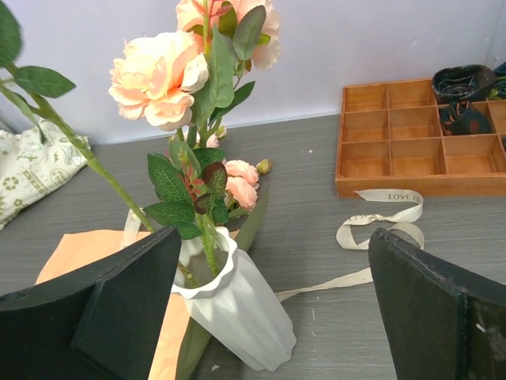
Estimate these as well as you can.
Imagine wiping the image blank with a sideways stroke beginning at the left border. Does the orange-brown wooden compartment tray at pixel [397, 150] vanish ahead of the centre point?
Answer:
no
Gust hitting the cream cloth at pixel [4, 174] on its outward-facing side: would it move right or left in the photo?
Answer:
right
